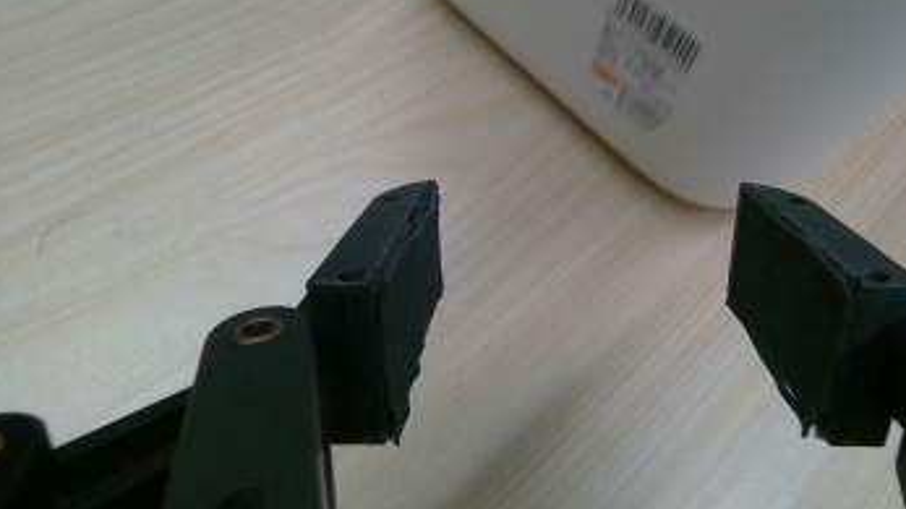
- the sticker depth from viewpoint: 14cm
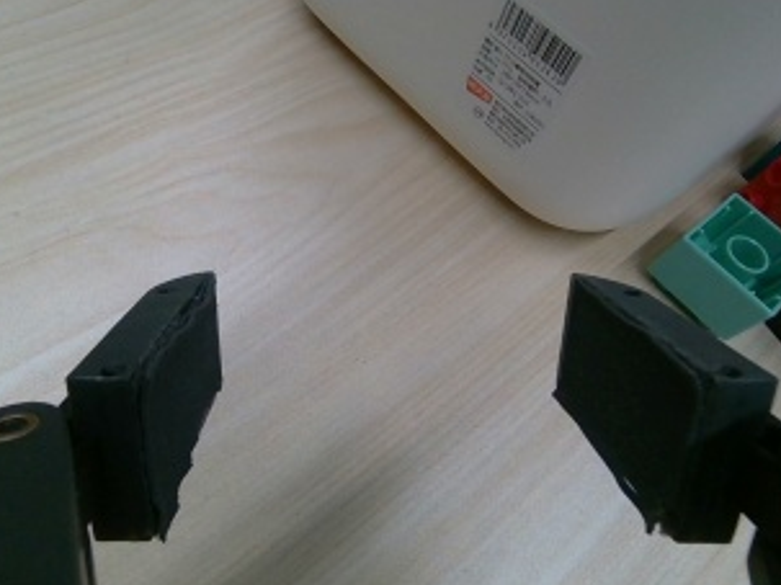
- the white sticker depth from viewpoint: 14cm
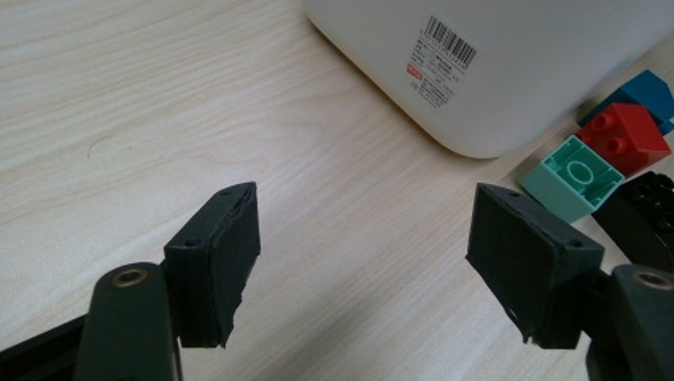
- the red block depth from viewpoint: 17cm
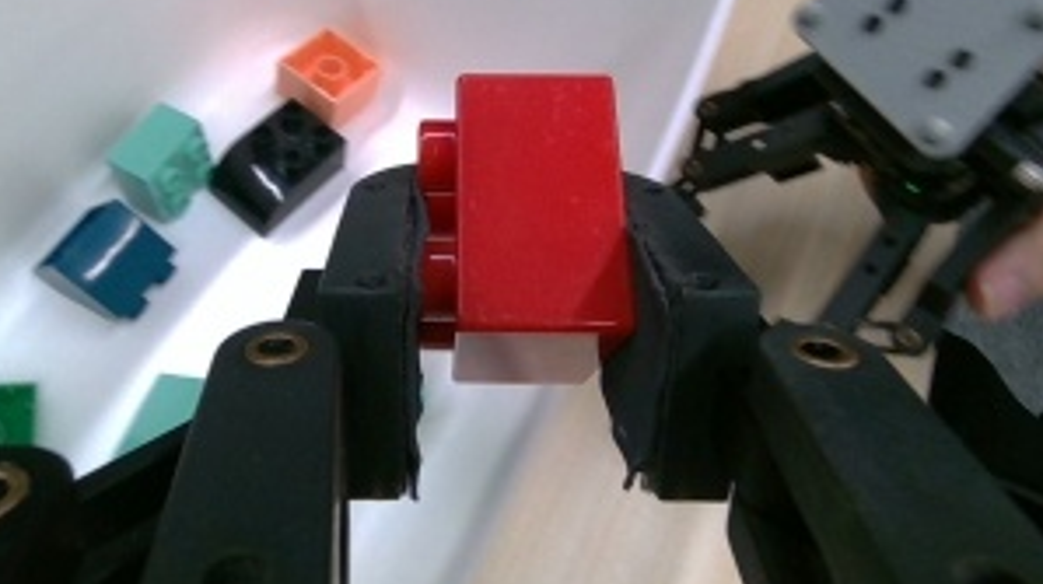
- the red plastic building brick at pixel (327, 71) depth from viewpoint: 32cm
